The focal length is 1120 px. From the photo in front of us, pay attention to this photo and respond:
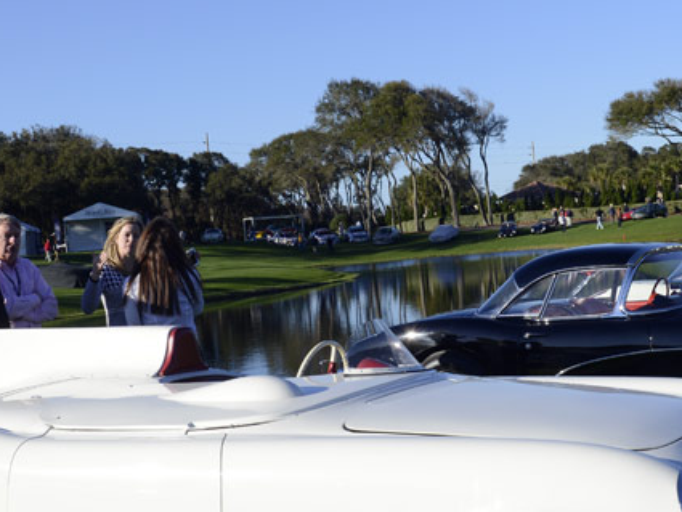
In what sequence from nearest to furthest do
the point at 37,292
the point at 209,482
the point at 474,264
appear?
the point at 209,482 → the point at 37,292 → the point at 474,264

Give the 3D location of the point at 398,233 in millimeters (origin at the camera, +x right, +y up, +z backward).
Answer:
(4082, 1561, -78030)

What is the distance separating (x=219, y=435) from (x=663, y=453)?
1.47 metres

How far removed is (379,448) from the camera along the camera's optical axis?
353 cm

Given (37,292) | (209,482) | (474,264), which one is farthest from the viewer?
(474,264)

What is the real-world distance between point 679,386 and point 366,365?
2.57 m

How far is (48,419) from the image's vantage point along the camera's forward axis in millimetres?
4331

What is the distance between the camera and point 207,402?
4.12 meters

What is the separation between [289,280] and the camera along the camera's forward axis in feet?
142

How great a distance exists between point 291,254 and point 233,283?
25.5m

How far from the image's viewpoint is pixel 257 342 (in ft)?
65.4

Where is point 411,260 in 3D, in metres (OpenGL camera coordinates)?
(3.44, -0.23, -54.00)

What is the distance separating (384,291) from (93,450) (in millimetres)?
28268

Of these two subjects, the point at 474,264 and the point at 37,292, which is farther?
the point at 474,264

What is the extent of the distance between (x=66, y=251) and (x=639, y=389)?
66384 millimetres

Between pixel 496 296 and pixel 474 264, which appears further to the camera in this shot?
pixel 474 264

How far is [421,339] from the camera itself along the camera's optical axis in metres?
7.70

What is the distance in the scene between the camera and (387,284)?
3545 centimetres

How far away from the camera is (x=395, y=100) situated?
3033 inches

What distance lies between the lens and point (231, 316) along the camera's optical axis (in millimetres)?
27581

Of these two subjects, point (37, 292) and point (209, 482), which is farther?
point (37, 292)

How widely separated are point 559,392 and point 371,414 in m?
0.73

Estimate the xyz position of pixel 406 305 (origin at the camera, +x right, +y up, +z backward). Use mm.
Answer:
(1520, -1131, -25561)
